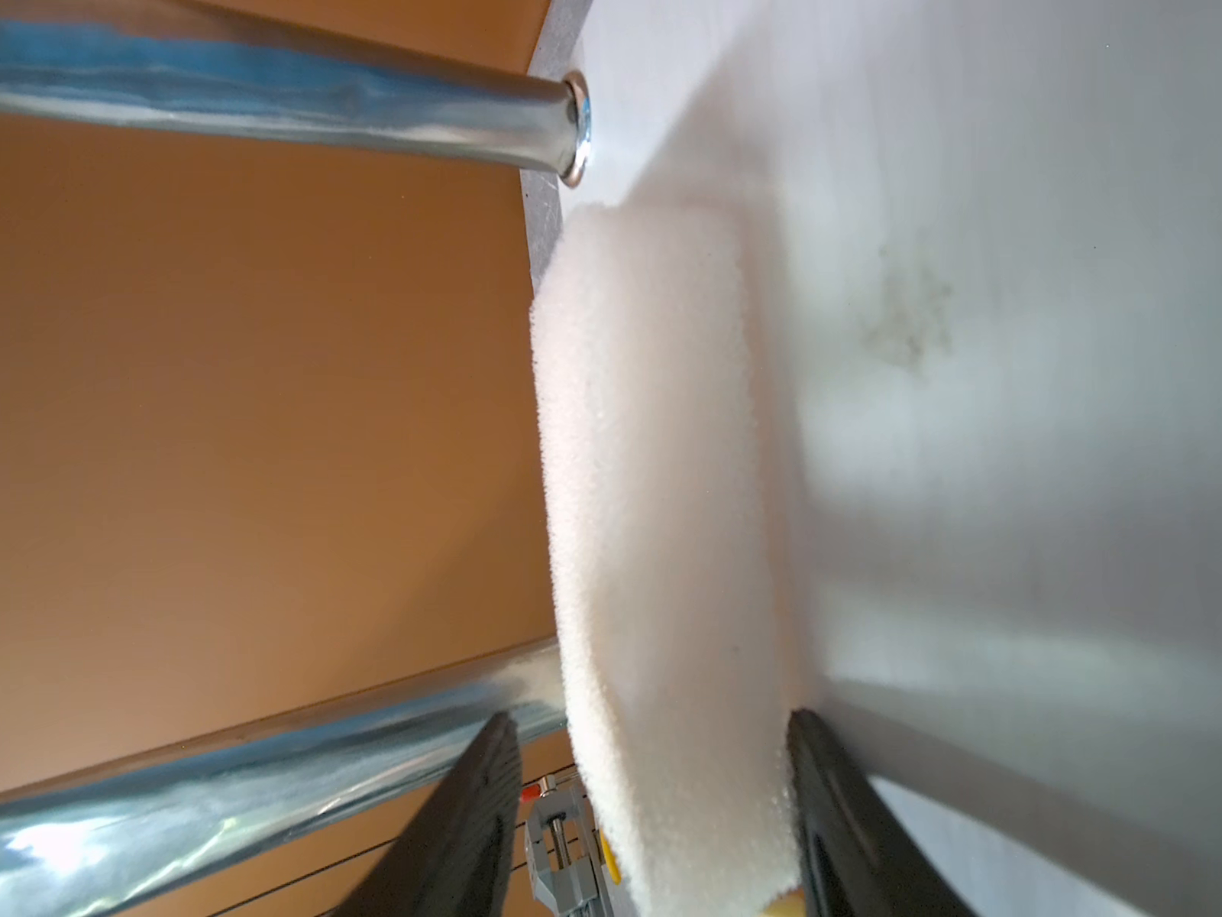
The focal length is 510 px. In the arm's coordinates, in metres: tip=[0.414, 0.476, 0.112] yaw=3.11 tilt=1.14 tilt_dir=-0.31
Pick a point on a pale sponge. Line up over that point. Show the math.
Pale sponge: at (652, 475)
Going straight down, the gripper lands at: (766, 692)
Offset right in the image ≈ -0.001 m
Offset up in the image ≈ 0.046 m
Image right, in the arm's axes = (cos(yaw), sin(yaw)) = (cos(3.11), sin(3.11)) = (-1.000, 0.032)
Image up, in the arm's axes = (-sin(yaw), cos(yaw)) = (-0.032, -1.000)
Move = offset right * image right + offset up * image up = -0.001 * (-1.000, 0.032) + 0.046 * (-0.032, -1.000) = (0.000, -0.046) m
Target = tip + move = (0.414, 0.476) + (0.000, -0.046) = (0.414, 0.430) m
Length of the move = sqrt(0.000^2 + (-0.046)^2) = 0.046 m
Lined up before moving (within 0.02 m)? 0.046 >= 0.02, so no
